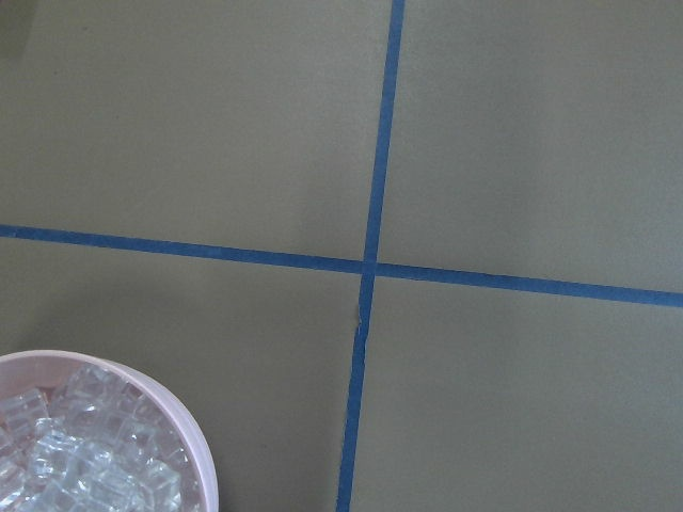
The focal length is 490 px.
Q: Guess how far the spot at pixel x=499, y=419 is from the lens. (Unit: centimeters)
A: Roughly 35.6 centimeters.
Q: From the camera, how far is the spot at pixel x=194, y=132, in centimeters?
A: Roughly 40.1 centimeters.
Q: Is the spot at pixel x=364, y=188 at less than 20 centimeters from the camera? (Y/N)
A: N.
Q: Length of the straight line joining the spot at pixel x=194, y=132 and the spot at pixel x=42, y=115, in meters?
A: Roughly 0.134 meters.
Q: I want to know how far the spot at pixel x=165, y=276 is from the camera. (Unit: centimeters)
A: Roughly 38.8 centimeters.
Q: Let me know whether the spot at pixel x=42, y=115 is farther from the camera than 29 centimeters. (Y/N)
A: Y.
